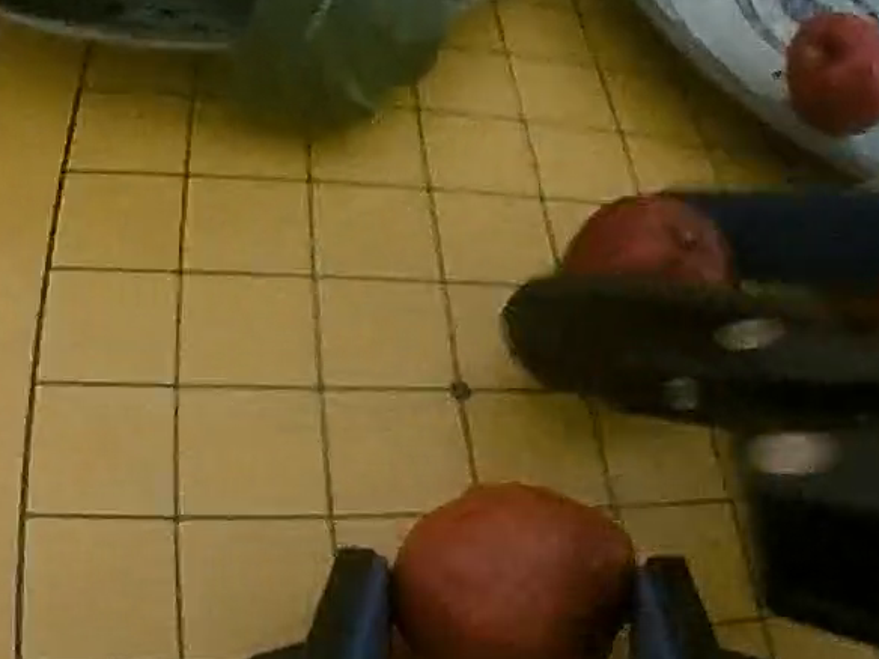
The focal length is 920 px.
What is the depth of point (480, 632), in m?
0.11
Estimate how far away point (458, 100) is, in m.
0.20
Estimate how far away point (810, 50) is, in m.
0.21
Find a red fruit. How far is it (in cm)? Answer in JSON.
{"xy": [510, 583], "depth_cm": 11.2}
